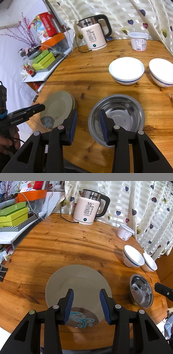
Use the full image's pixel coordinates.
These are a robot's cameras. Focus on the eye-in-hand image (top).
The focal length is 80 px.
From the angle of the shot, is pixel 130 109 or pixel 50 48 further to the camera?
pixel 50 48

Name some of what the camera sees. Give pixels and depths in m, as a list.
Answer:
- steel bowl (117, 113): 0.200 m

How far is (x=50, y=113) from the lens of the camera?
0.266 meters

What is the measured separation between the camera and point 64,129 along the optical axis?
0.068m

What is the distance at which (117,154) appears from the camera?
0.041 meters

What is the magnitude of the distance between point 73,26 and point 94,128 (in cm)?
71.0

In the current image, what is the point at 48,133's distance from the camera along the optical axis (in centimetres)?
6.1

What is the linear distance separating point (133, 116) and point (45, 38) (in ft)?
2.883

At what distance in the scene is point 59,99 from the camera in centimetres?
29.3

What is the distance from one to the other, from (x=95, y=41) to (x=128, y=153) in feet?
1.817

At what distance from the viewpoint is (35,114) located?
0.331 m

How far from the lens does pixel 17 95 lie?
0.867 meters

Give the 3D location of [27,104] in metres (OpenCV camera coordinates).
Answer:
(-0.915, 0.269, 1.009)

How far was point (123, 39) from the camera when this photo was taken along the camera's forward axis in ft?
1.688

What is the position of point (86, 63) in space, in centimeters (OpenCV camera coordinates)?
(-0.1, -12.6, 43.8)

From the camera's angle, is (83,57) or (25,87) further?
(25,87)

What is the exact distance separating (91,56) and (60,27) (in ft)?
1.955

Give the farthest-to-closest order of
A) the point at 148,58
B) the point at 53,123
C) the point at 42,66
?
the point at 42,66, the point at 148,58, the point at 53,123
